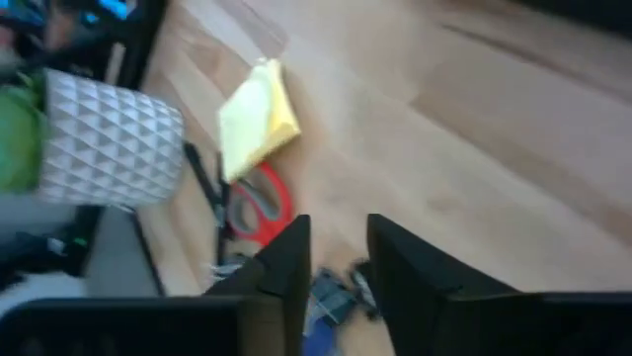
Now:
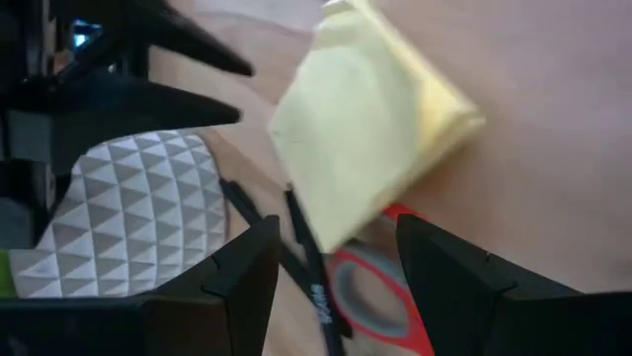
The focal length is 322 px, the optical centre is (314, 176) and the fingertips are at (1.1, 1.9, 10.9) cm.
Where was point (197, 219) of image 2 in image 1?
[163, 162]
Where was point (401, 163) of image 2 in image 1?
[263, 140]
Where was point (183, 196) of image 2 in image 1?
[158, 145]
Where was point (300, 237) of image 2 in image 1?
[220, 180]
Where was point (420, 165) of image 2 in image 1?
[270, 142]
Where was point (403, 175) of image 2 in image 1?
[263, 145]
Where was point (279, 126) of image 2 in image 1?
[224, 115]
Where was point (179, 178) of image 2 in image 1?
[159, 133]
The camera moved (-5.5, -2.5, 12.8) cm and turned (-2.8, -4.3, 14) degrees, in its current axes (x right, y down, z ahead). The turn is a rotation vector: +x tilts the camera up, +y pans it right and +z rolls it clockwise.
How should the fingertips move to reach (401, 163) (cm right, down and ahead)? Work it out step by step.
Same point in image 1: (263, 140)
Lens distortion: small
Corrected for the turn = (263, 140) rotated by (2.8, 4.3, -14) degrees = (278, 135)
Parallax in x = 278 - 401 = -123 px
Pixels from centre = 278 - 314 = -36 px
Depth = (focal length × move right - pixels from centre × move ahead) / parallax = (322 × (-5.5) - (-36) × 12.8) / (-123) = (-1771 - (-460.8)) / (-123) = -1310.2 / (-123) = 10.7 cm
Right of the camera = (x - centre x) × depth / focal length = (401 - 314) × 10.7 / 322 = 2.9 cm
Down from the camera = (y - centre y) × depth / focal length = (163 - 176) × 10.7 / 322 = -0.4 cm
From the fingertips = (right, down, depth) - fingertips = (2.9, -0.4, 10.7) - (1.1, 1.9, 10.9) = (1.8, -2.3, -0.2) cm
If I closed now, would that point be between the fingertips? no
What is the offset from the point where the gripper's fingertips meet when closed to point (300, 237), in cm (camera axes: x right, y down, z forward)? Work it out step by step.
Same point in image 1: (220, 180)
Lens distortion: small
Corrected for the turn = (220, 180) rotated by (2.8, 4.3, -14) degrees = (247, 184)
Parallax in x = 247 - 300 = -53 px
Pixels from centre = 247 - 314 = -67 px
Depth = (focal length × move right - pixels from centre × move ahead) / parallax = (322 × (-5.5) - (-67) × 12.8) / (-53) = (-1771 - (-857.6)) / (-53) = -913.4 / (-53) = 17.2 cm
Right of the camera = (x - centre x) × depth / focal length = (300 - 314) × 17.2 / 322 = -0.7 cm
Down from the camera = (y - centre y) × depth / focal length = (237 - 176) × 17.2 / 322 = 3.3 cm
From the fingertips = (right, down, depth) - fingertips = (-0.7, 3.3, 17.2) - (1.1, 1.9, 10.9) = (-1.8, 1.4, 6.3) cm
If I closed now, would that point be between the fingertips? no
